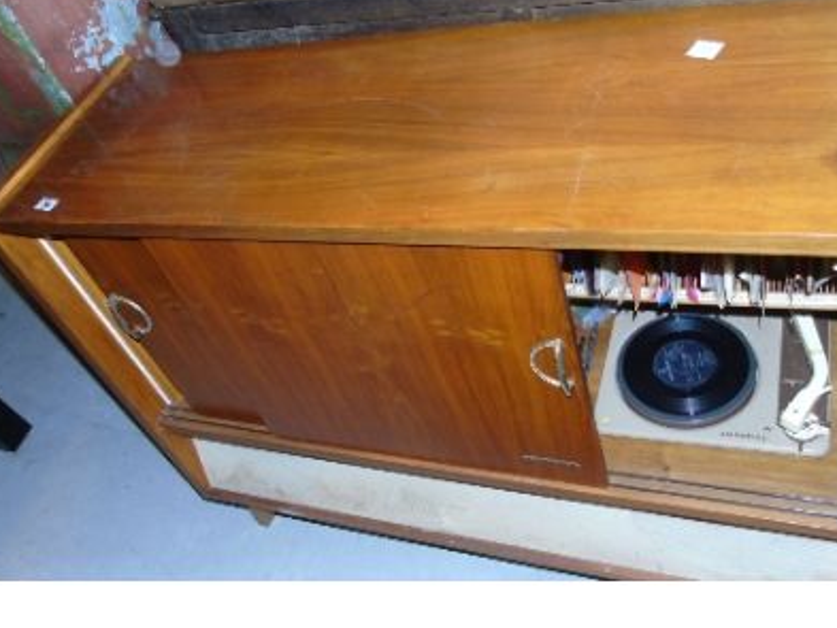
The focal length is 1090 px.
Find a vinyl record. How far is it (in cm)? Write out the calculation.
Pixel: (686, 371)
Edge pixels: (616, 373), (757, 369)
Span in pixels = √((757 − 616)² + (373 − 369)²) = 141 px
Physical span ≈ 18.0 cm
Distance from the camera = focal length × physical span / span in pixels = 1090 × 18.0 / 141 = 139.1 cm
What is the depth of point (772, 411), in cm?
133.8
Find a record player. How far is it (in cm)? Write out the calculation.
Pixel: (712, 379)
Edge pixels: (603, 373), (827, 388)
Span in pixels = √((827 − 603)² + (388 − 373)²) = 225 px
Physical span ≈ 28.4 cm
Distance from the camera = focal length × physical span / span in pixels = 1090 × 28.4 / 225 = 137.6 cm
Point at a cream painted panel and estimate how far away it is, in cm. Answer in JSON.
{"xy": [527, 518], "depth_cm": 141.9}
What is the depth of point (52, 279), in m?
1.36
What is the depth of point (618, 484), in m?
1.30
